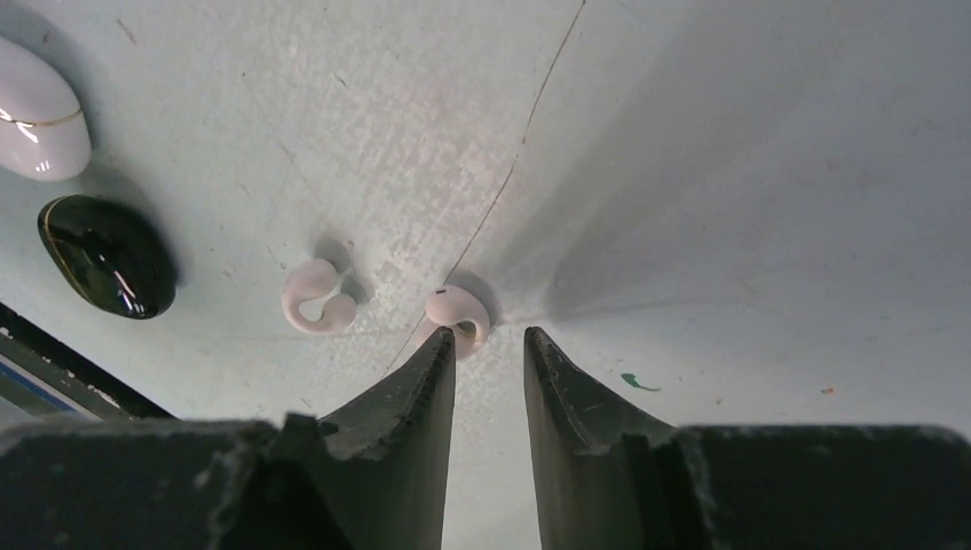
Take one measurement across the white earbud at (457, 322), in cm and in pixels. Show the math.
Actual span: about 2.1 cm
Endpoints: (426, 311), (488, 334)
Apparent span = sqrt((488 - 426)^2 + (334 - 311)^2) = 66 px
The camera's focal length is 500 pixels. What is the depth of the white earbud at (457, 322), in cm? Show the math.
Depth = focal length * actual span / apparent span = 500 * 2.1 / 66 = 15.9 cm
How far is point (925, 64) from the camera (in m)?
0.088
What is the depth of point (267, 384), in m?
0.241
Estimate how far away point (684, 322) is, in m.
0.138
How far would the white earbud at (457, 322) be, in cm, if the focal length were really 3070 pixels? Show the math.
Depth = focal length * actual span / apparent span = 3070 * 2.1 / 66 = 97.7 cm
